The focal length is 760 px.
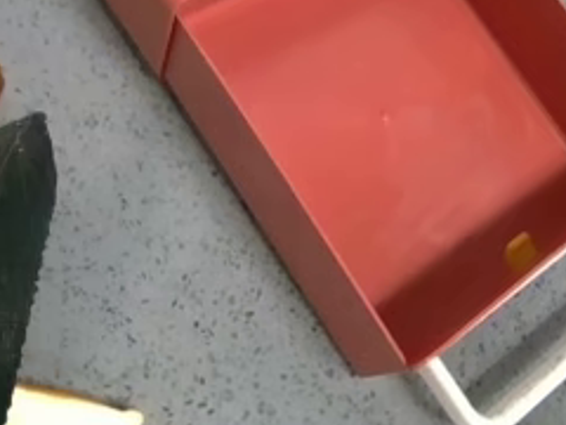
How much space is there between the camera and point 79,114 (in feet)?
1.240

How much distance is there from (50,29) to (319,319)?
0.202 m

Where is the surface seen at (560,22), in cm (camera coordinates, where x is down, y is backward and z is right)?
(-10.3, -40.9, 15.1)

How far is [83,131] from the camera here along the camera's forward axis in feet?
1.232

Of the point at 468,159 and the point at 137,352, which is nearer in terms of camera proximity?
the point at 137,352

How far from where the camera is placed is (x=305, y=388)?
366 mm

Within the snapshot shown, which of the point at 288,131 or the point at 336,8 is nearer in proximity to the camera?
the point at 288,131

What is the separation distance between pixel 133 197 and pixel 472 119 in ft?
0.649

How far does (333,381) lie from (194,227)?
0.327ft

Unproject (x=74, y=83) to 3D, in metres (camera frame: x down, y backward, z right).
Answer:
(-0.065, -0.382, -0.106)

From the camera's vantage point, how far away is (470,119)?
0.435 m

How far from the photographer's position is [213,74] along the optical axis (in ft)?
1.097

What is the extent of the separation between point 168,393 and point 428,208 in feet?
0.543

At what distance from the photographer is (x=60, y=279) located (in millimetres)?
351

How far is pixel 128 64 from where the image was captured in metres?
0.393

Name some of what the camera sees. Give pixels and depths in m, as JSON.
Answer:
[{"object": "drawer", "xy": [409, 133], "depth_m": 0.422}]

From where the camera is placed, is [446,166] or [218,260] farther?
[446,166]

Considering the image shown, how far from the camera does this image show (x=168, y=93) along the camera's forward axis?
39.4 cm
